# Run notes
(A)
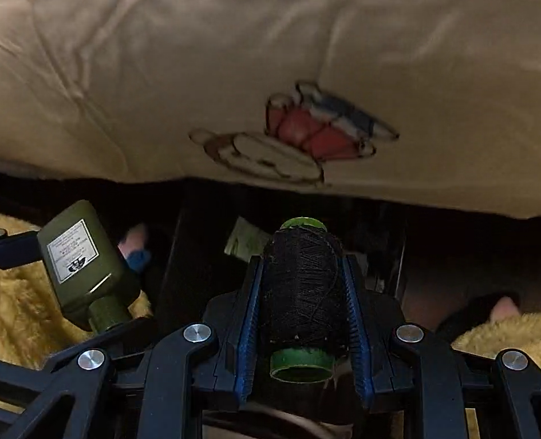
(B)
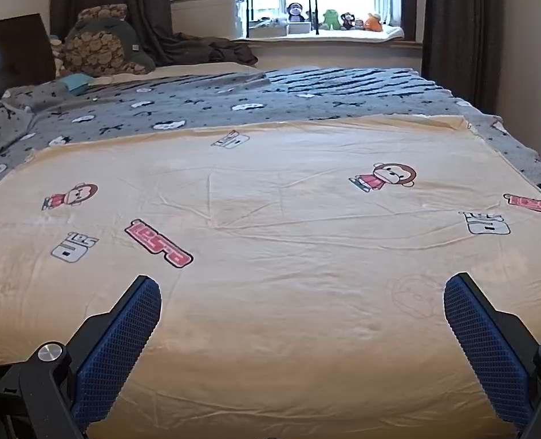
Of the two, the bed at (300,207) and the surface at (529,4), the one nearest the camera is the bed at (300,207).
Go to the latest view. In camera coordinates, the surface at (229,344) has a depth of 33.4 cm.
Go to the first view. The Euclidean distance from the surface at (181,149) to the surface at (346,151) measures 10.0 cm.
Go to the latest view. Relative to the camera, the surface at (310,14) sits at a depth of 217.3 cm.
